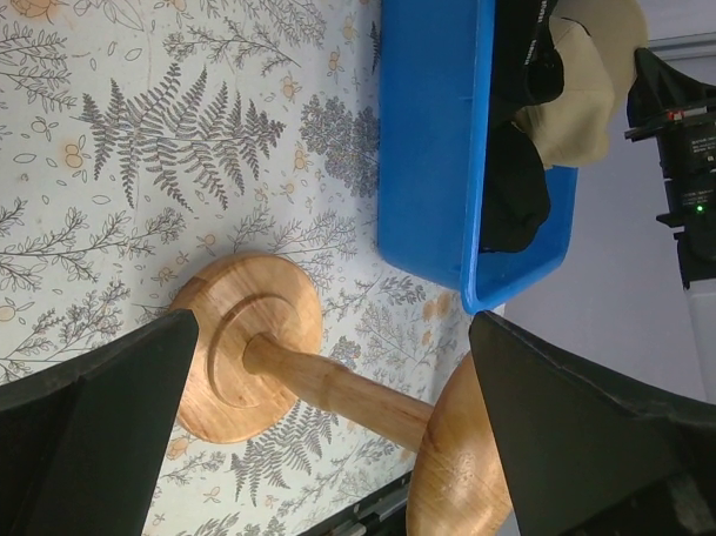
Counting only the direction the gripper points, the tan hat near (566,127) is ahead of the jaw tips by three hundred thirty-eight millimetres.
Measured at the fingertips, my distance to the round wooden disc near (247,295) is two hundred twelve millimetres.
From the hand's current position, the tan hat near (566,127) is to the right.
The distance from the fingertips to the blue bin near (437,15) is three hundred forty-three millimetres.
